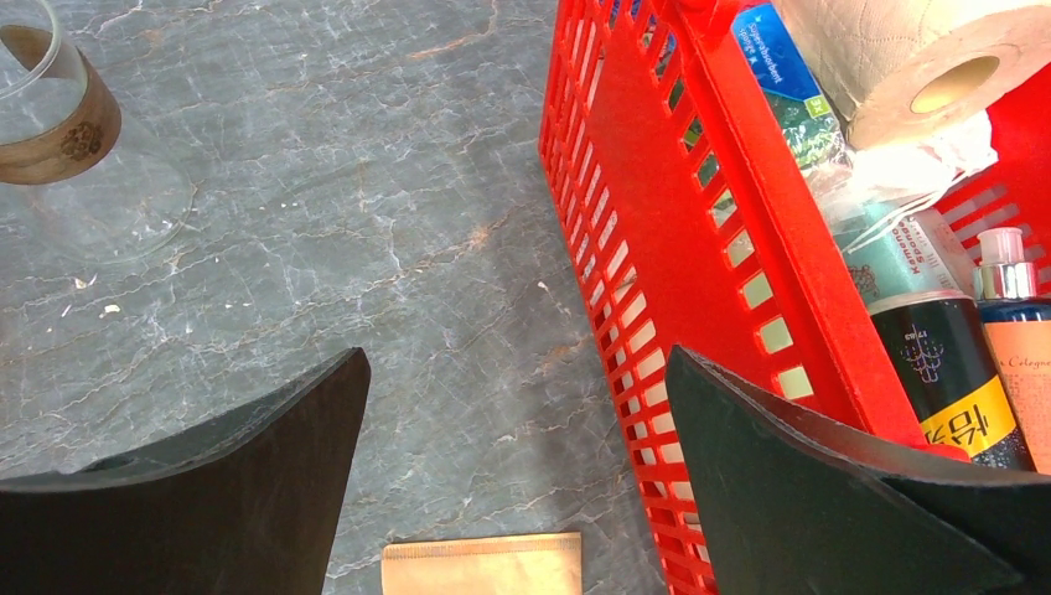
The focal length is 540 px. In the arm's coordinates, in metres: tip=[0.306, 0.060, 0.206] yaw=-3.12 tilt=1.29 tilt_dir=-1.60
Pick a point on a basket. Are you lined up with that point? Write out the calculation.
Basket: at (709, 267)
Going straight down, the gripper lands at: (466, 452)
Offset right in the picture ≈ 0.074 m
Offset up in the picture ≈ 0.043 m
Picture right, in the arm's axes = (cos(yaw), sin(yaw)) = (cos(-3.12), sin(-3.12)) = (-1.000, -0.022)
Picture up, in the arm's axes = (-sin(yaw), cos(yaw)) = (0.022, -1.000)
Move = offset right × picture right + offset up × picture up = 0.074 × (-1.000, -0.022) + 0.043 × (0.022, -1.000) = (-0.073, -0.045) m
New position = tip + move = (0.306, 0.060) + (-0.073, -0.045) = (0.233, 0.015) m
Distance to move = √((-0.073)² + (-0.045)²) = 0.086 m
Lined up (within 0.02 m)? 0.086 ≥ 0.02, so no
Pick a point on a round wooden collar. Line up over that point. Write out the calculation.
Round wooden collar: at (41, 160)
Going straight down, the gripper lands at: (466, 452)
Offset right in the picture ≈ -0.210 m
Offset up in the picture ≈ 0.119 m
Picture right, in the arm's axes = (cos(yaw), sin(yaw)) = (cos(-3.12), sin(-3.12)) = (-1.000, -0.022)
Picture up, in the arm's axes = (-sin(yaw), cos(yaw)) = (0.022, -1.000)
Move = offset right × picture right + offset up × picture up = -0.210 × (-1.000, -0.022) + 0.119 × (0.022, -1.000) = (0.213, -0.114) m
New position = tip + move = (0.306, 0.060) + (0.213, -0.114) = (0.519, -0.054) m
Distance to move = √(0.213² + (-0.114)²) = 0.242 m
Lined up before the move (within 0.02 m)? 0.242 ≥ 0.02, so no
